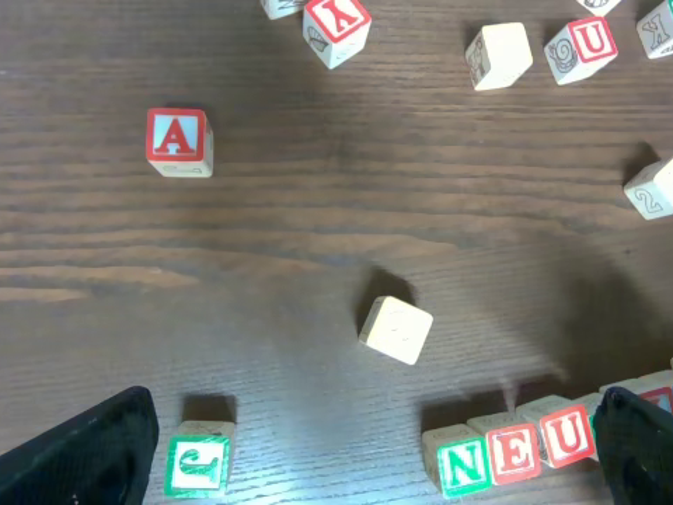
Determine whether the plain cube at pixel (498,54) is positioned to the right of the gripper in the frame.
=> yes
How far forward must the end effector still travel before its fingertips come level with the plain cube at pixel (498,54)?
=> 244 millimetres
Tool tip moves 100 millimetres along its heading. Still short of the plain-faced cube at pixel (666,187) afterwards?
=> yes
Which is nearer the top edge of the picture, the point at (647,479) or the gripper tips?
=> the gripper tips
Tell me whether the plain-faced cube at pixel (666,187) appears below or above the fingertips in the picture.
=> above
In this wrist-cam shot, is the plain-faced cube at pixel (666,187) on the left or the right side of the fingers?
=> right
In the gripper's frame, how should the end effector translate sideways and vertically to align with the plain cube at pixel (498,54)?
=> right 81 millimetres and up 59 millimetres
